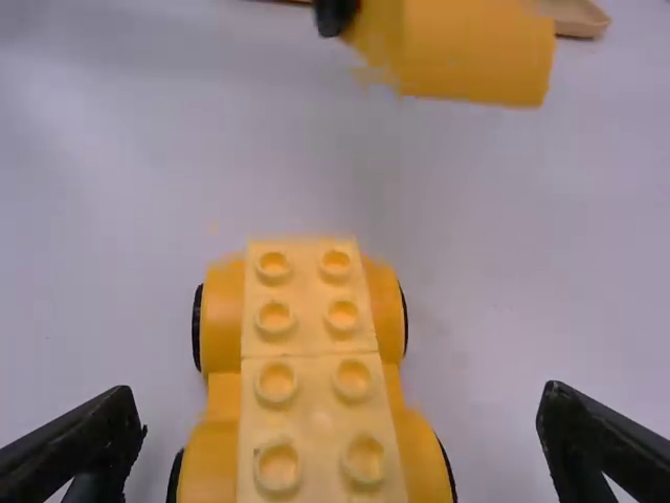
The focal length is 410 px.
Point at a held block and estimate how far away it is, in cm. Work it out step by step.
Location: (471, 53)
Edge pixels: (360, 53), (552, 53)
Apparent size = 552 - 360 = 192 px
Physical size ≈ 3.7 cm
Depth = focal length · physical size / apparent size = 410 · 3.7 / 192 = 7.9 cm
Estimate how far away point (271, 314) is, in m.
0.102
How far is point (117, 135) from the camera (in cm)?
21.0
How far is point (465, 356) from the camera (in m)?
0.143
